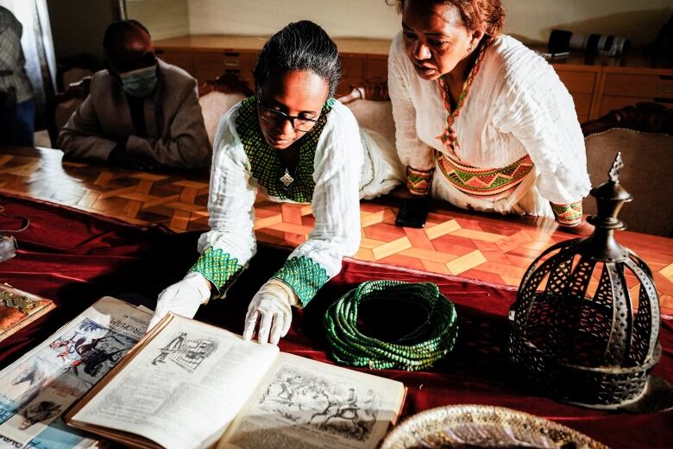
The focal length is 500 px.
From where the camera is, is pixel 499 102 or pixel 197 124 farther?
pixel 197 124

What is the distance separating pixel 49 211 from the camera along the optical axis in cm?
130

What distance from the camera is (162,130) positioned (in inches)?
72.4

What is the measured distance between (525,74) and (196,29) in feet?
10.3

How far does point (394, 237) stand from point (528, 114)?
408mm

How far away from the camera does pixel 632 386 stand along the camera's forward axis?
666 millimetres

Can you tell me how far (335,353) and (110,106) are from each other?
1461 mm

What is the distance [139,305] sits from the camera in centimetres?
90

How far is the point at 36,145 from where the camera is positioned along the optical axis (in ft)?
10.6

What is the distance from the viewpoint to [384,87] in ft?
5.50

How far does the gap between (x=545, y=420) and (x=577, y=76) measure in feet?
7.76

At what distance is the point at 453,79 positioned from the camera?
120 cm

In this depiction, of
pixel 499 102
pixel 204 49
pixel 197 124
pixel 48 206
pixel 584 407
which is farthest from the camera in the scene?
pixel 204 49

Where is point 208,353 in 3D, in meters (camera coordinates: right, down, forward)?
(-0.19, 0.19, 0.73)

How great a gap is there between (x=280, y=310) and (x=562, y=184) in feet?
2.42

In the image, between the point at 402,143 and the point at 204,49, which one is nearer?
the point at 402,143

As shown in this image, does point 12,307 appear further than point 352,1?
No

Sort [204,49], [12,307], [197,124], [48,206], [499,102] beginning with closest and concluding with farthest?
[12,307]
[499,102]
[48,206]
[197,124]
[204,49]

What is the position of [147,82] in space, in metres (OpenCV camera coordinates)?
(-0.66, -0.50, 1.75)

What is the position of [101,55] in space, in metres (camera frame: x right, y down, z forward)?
(-1.63, -1.17, 3.46)

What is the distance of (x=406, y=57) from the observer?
1.25 m

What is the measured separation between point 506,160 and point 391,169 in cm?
37

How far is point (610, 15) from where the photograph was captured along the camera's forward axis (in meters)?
2.76
